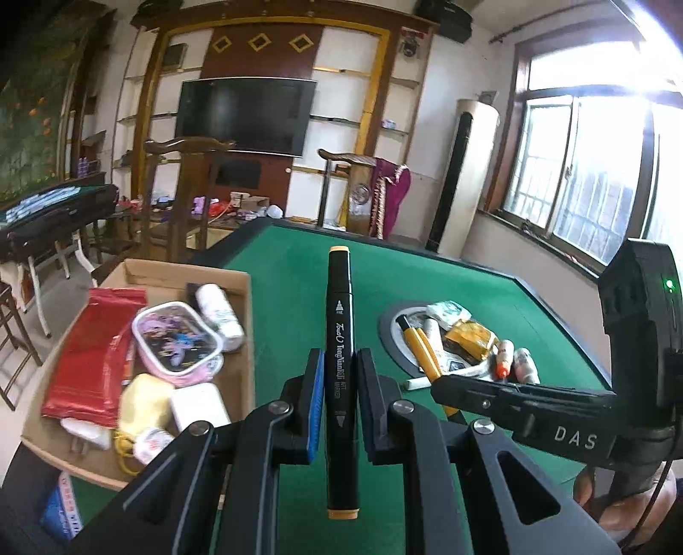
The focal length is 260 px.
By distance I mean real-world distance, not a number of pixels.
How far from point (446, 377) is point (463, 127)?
2.104 metres

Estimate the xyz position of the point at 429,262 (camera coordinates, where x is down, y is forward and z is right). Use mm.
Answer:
(-69, 700, 247)

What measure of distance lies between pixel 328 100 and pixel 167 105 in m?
1.587

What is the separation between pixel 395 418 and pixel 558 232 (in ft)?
6.290

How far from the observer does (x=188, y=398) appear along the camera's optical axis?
15.9cm

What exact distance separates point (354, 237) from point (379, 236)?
2.061 ft

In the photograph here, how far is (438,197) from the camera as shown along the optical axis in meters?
2.218

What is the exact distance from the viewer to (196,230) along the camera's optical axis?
51.65 inches

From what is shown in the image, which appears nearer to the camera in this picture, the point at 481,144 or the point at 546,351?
the point at 546,351

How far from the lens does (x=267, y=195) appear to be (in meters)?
2.186

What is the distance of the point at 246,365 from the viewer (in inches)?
8.85

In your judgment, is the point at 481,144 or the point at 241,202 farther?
the point at 241,202

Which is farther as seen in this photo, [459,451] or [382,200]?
[382,200]

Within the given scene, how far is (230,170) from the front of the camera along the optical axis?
6.686 ft

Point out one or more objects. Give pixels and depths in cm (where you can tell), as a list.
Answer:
- box (247, 347): 24.0 cm
- white bottle (220, 316): 25.3 cm
- pink case (177, 341): 20.3 cm
- red pouch (94, 346)
- green table (298, 255): 55.2 cm
- black marker (340, 324): 12.7 cm

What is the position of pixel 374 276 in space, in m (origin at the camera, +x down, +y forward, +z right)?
(-0.023, 0.541, 0.070)

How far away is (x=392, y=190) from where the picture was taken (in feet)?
4.076

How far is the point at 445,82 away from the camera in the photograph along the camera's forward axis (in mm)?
1611
